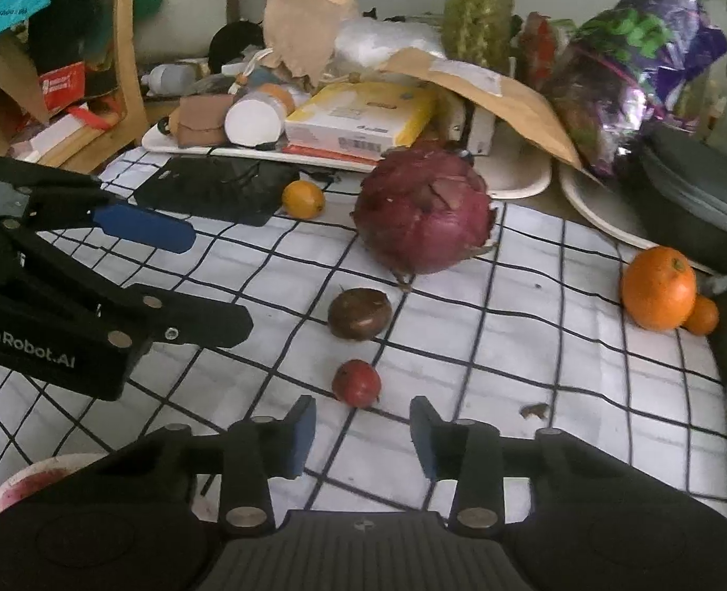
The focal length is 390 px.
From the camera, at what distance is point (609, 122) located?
0.821 feet

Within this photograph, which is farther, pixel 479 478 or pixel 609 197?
pixel 609 197

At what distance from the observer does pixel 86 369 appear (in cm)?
8.5

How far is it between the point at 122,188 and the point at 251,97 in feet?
0.52

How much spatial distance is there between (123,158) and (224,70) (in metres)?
0.20

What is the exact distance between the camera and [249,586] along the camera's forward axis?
0.04m

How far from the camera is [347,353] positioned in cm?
20.4

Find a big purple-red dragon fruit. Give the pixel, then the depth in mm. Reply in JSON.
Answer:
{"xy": [423, 209], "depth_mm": 194}

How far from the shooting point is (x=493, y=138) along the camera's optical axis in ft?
1.10

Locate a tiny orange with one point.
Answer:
(702,314)

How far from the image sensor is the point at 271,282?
0.786 feet

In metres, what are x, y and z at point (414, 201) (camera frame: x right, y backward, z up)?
(0.026, -0.195, 0.048)

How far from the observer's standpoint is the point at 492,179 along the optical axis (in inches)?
11.71

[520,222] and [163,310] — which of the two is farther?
[520,222]

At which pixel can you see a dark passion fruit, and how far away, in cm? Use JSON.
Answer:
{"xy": [359, 312], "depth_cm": 19.8}

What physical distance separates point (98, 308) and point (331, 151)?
0.27 m

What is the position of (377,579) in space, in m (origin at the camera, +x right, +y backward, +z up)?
(0.002, -0.042, -0.038)

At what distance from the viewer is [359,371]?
178mm

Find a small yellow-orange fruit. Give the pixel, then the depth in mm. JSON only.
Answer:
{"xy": [304, 199], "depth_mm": 268}

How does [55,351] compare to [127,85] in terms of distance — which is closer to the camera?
[55,351]

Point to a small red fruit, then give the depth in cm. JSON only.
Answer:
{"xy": [356, 383], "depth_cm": 17.5}

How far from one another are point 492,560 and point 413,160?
191 millimetres
